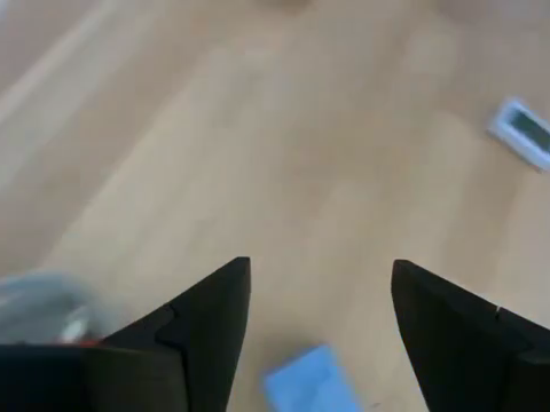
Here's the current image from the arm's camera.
After going 3 cm forward, am I still short of the small blue block near column 306, row 387? True or false?
true
What's the image-vertical offset of the small blue block near column 306, row 387 from the gripper's line in the wrist camera?
11.3 cm down
